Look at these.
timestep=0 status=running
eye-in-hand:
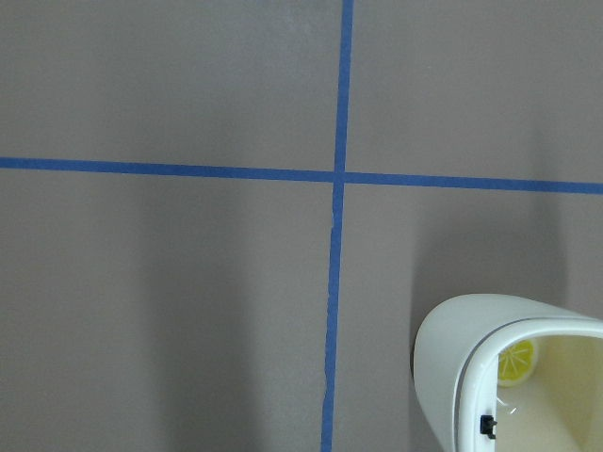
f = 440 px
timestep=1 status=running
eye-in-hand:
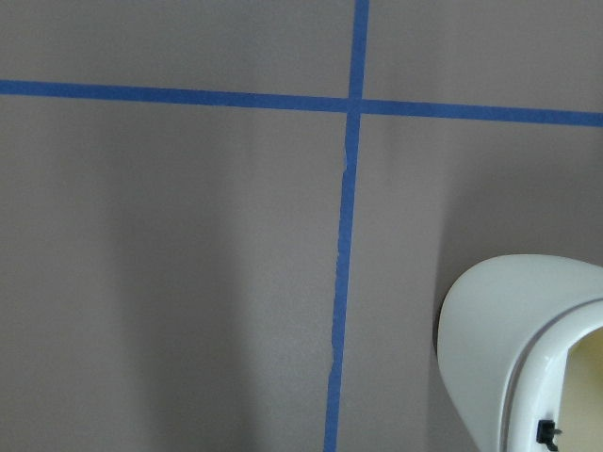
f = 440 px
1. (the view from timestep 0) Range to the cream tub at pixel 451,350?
11.9 in
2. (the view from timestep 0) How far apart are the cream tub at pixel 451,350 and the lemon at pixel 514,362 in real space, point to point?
5.1 in
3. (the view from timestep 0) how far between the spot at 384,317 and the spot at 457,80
8.9 in
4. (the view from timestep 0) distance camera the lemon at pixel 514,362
15.3 in
